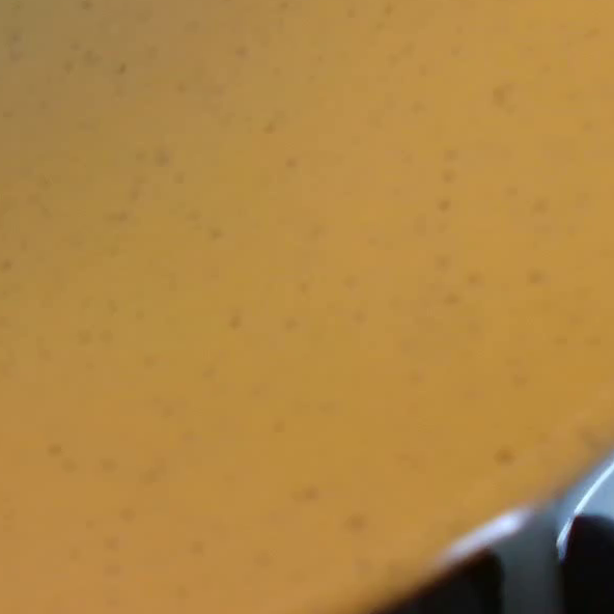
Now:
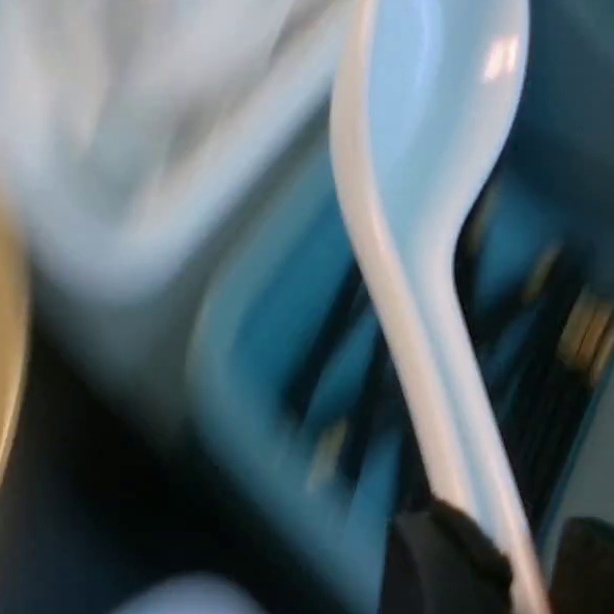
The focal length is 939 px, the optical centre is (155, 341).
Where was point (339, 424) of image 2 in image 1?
out of view
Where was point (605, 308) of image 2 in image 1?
out of view
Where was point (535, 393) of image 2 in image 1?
out of view
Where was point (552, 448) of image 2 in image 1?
out of view
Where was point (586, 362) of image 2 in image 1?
out of view
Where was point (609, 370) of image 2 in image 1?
out of view
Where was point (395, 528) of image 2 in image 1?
on the gripper
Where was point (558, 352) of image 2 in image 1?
out of view
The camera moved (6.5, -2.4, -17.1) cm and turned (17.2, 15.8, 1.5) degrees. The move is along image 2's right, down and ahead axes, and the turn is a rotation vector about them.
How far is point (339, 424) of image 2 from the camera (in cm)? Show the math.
Same point in image 1: out of view, so can't triangulate
Depth by eye ~ 37.4 cm
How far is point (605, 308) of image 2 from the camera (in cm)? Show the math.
Same point in image 1: out of view, so can't triangulate
Depth by eye ~ 45.4 cm
